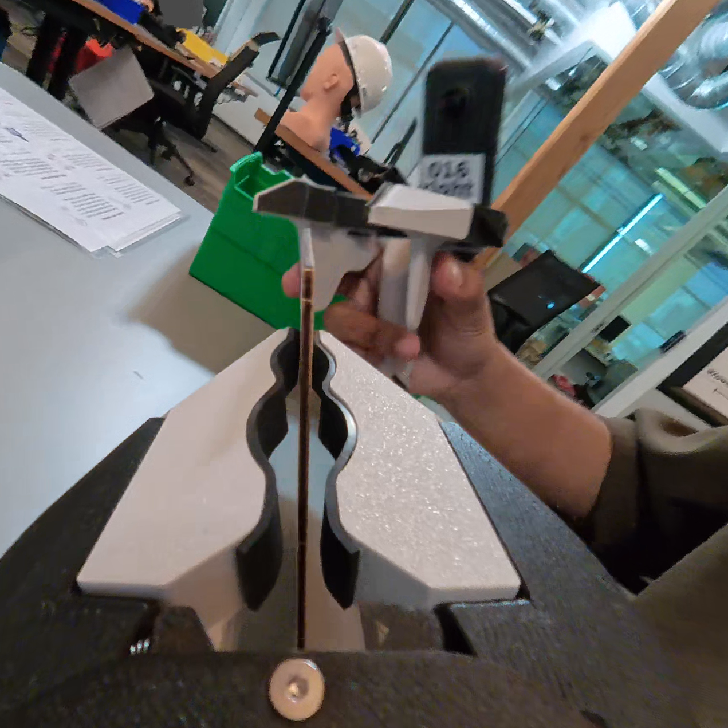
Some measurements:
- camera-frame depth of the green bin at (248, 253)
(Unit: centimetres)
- About 40.5cm.
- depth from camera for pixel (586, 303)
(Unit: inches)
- About 208.2in.
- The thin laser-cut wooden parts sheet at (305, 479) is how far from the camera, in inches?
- About 6.1in.
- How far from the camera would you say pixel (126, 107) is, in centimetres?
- About 257.5cm.
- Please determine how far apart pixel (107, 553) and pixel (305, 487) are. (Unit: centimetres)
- About 9.8cm.
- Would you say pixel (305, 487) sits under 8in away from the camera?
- Yes.
